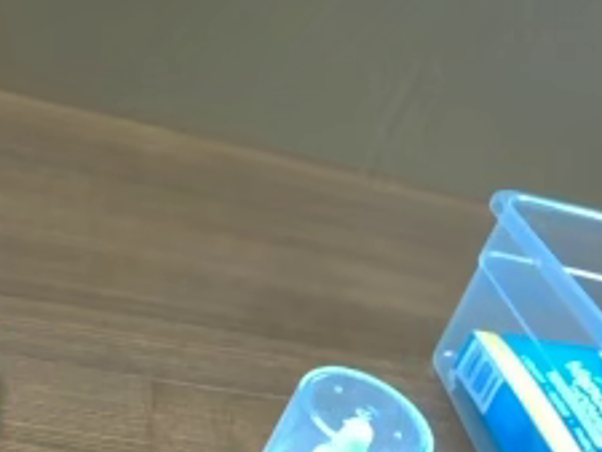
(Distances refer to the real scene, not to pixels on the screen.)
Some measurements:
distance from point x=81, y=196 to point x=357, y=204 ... 0.211 meters.
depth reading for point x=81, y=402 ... 0.356 meters.
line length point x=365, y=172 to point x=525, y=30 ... 0.147 meters.
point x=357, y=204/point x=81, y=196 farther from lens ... Point x=357, y=204.
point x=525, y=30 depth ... 0.645 meters.
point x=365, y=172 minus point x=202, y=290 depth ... 0.217 meters.
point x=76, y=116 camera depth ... 0.590 meters.
